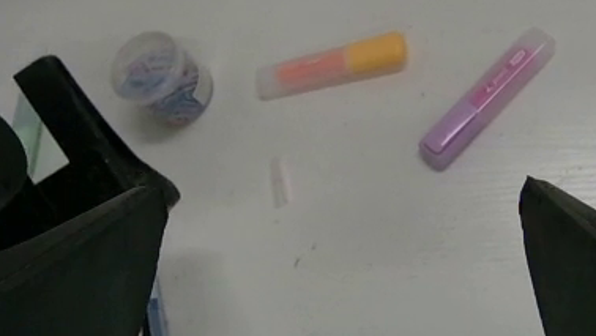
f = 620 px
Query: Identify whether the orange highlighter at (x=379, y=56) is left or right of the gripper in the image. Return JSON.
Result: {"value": "right"}
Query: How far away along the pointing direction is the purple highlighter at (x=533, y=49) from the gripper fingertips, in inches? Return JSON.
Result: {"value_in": 8.8}
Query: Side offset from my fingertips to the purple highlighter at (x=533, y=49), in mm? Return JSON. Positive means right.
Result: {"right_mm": 122}
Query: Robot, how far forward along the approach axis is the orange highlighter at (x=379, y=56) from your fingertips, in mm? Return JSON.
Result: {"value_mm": 241}
